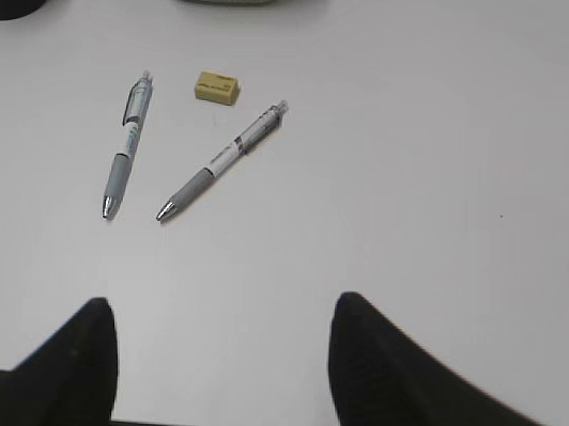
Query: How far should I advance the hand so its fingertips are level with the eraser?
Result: 0.341 m
